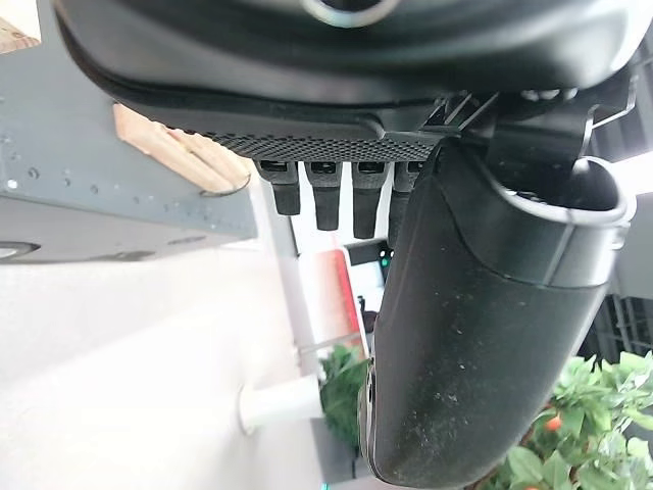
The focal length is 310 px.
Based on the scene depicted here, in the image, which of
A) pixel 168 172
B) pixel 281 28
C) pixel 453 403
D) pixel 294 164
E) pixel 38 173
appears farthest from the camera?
pixel 168 172

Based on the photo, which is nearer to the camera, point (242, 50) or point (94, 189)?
point (242, 50)

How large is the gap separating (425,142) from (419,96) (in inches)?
1.21

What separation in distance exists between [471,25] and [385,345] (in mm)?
66

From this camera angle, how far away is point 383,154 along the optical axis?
9.4 cm

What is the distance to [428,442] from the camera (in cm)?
7.7

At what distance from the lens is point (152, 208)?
51.7 cm

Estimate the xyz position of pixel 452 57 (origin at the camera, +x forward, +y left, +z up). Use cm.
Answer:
(4.6, -1.7, 2.9)

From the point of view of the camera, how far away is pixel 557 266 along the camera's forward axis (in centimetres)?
5.2

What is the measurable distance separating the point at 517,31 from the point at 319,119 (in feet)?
0.11

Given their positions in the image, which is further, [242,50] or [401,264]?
[401,264]

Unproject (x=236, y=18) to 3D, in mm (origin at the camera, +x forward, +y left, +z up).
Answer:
(42, 14, 33)

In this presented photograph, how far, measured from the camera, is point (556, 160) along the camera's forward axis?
2.18 inches

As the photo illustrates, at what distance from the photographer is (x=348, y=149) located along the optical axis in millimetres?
90

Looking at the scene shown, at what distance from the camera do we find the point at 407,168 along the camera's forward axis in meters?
0.12

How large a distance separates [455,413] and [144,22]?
91 millimetres

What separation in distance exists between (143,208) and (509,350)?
0.56 metres

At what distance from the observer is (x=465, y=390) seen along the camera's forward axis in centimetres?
6.7

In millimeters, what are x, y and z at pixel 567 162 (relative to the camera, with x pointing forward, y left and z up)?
(55, -41, 17)

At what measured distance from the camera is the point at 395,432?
81mm

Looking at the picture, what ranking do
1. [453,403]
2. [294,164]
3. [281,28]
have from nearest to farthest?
[281,28] < [453,403] < [294,164]

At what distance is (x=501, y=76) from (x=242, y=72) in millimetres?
41
